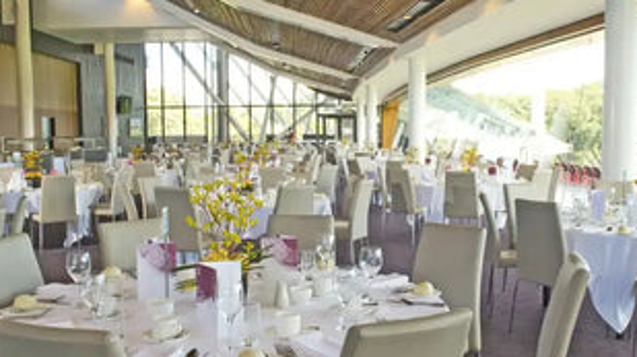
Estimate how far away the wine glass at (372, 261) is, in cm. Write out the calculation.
Opposite edges: (370, 245), (370, 277)
Physical size ≈ 14.0 cm
Size in pixels = 277 - 245 = 32 px
Focal length ≈ 850 px
Depth = focal length × physical size / size in pixels = 850 × 14.0 / 32 = 371.9 cm
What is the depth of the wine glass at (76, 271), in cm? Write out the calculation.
Opposite edges: (79, 247), (79, 289)
Physical size ≈ 16.4 cm
Size in pixels = 289 - 247 = 42 px
Depth = focal length × physical size / size in pixels = 850 × 16.4 / 42 = 331.9 cm
